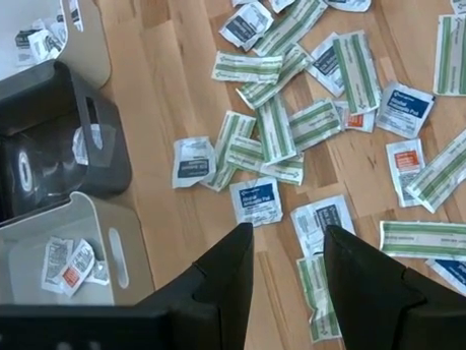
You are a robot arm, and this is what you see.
(1) To measure how far the green-and-white bandage packet at pixel (438, 240) is from the gripper, holding the tape's zero end at the gripper, which way would the tape run as seen from the camera, left or right? Answer in JSON.
Solution: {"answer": "right"}
(2) If the gripper swept sideways toward the green-and-white bandage packet at pixel (438, 240), which of its sides, left or right, would the gripper reach first, as seen from the camera? Answer in JSON.
Solution: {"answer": "left"}
